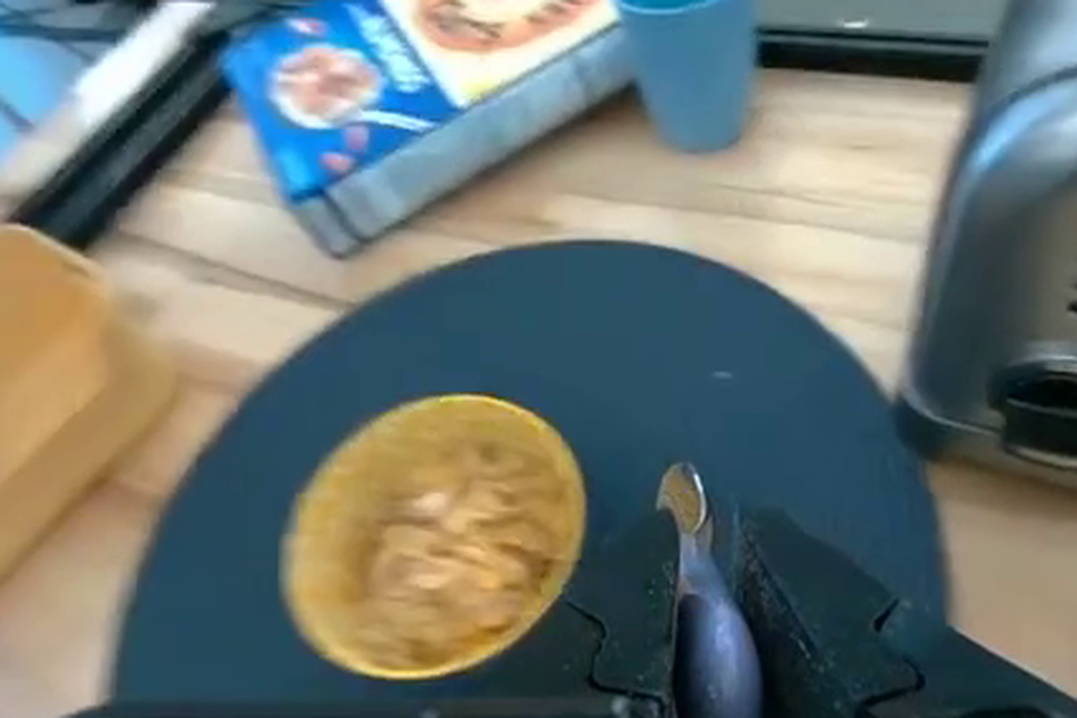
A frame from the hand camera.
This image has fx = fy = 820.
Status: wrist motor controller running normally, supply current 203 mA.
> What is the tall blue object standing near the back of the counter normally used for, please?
Holding drinks
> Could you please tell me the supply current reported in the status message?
The reported supply current is 203 mA.
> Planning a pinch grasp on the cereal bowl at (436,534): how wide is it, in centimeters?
Around 12.1 centimetres, I'd say.
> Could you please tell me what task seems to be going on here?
The gripper is holding a spoon beside a bowl of food, seemingly to scoop or serve from it.
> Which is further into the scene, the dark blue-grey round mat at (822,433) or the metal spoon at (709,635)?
The dark blue-grey round mat, it's more distant.
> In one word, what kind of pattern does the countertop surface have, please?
Woodgrain
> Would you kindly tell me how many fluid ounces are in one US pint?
There are 16 US fluid ounces in one US pint.
